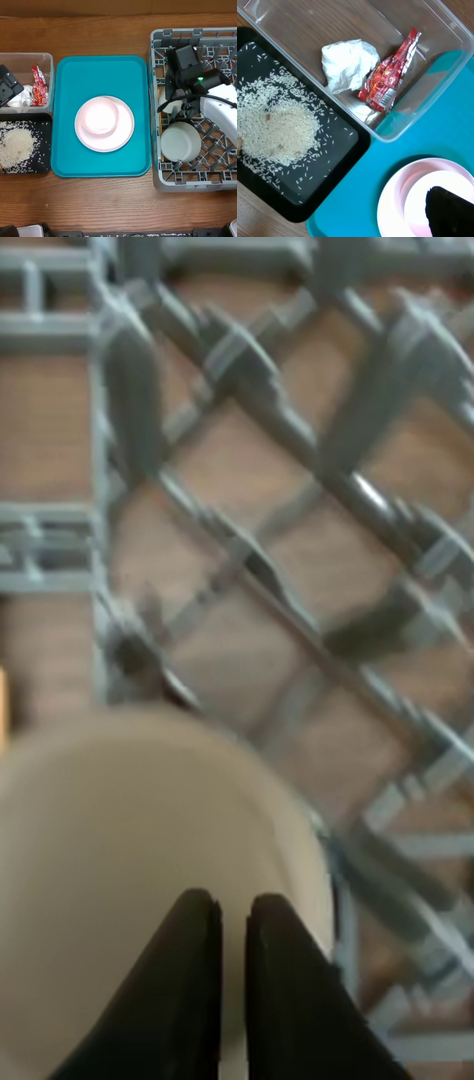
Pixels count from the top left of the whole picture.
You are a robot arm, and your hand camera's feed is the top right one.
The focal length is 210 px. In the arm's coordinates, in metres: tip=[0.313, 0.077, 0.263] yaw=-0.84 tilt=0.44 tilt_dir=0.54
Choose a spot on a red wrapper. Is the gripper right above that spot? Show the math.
Red wrapper: pixel (390, 75)
Spot straight below the gripper: (310, 135)
Gap right in the picture: about 0.124 m
Gap up in the picture: about 0.097 m
Picture right, in the arm's axes = (cos(yaw), sin(yaw)) = (cos(-0.84), sin(-0.84)) = (0.667, -0.745)
Picture up, in the arm's axes = (-sin(yaw), cos(yaw)) = (0.745, 0.667)
Move = gap right * picture right + gap up * picture up = 0.124 * (0.667, -0.745) + 0.097 * (0.745, 0.667) = (0.155, -0.028) m
Goal = tip + move = (0.313, 0.077) + (0.155, -0.028) = (0.468, 0.049) m
Distance to move = sqrt(0.155^2 + (-0.028)^2) = 0.158 m
Lined up (within 0.02 m)? 0.158 >= 0.02, so no
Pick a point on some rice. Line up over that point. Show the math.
Rice: pixel (273, 128)
Spot straight below the gripper: (310, 135)
Gap right in the picture: about -0.062 m
Gap up in the picture: about 0.011 m
Picture right, in the arm's axes = (cos(yaw), sin(yaw)) = (cos(-0.84), sin(-0.84)) = (0.667, -0.745)
Picture up, in the arm's axes = (-sin(yaw), cos(yaw)) = (0.745, 0.667)
Move = gap right * picture right + gap up * picture up = -0.062 * (0.667, -0.745) + 0.011 * (0.745, 0.667) = (-0.033, 0.054) m
Goal = tip + move = (0.313, 0.077) + (-0.033, 0.054) = (0.280, 0.131) m
Distance to move = sqrt((-0.033)^2 + 0.054^2) = 0.063 m
Lined up already (within 0.02 m)? 0.063 >= 0.02, so no
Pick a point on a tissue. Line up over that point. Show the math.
Tissue: pixel (344, 63)
Spot straight below the gripper: (310, 135)
Gap right in the picture: about 0.048 m
Gap up in the picture: about 0.112 m
Picture right, in the arm's axes = (cos(yaw), sin(yaw)) = (cos(-0.84), sin(-0.84)) = (0.667, -0.745)
Picture up, in the arm's axes = (-sin(yaw), cos(yaw)) = (0.745, 0.667)
Move = gap right * picture right + gap up * picture up = 0.048 * (0.667, -0.745) + 0.112 * (0.745, 0.667) = (0.115, 0.039) m
Goal = tip + move = (0.313, 0.077) + (0.115, 0.039) = (0.428, 0.116) m
Distance to move = sqrt(0.115^2 + 0.039^2) = 0.121 m
Lined up already (within 0.02 m)? 0.121 >= 0.02, so no
